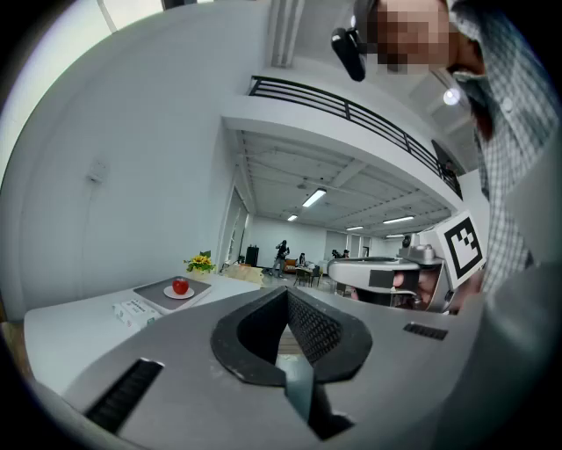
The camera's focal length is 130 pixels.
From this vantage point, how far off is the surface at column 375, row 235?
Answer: 421.2 cm
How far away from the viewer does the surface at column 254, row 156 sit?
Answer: 228.3 cm
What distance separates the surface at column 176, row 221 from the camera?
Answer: 92.0 cm
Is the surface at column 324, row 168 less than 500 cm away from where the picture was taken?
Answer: yes
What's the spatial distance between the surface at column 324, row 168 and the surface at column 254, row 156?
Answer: 132.3 cm
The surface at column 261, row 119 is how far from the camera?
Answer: 122.3 cm
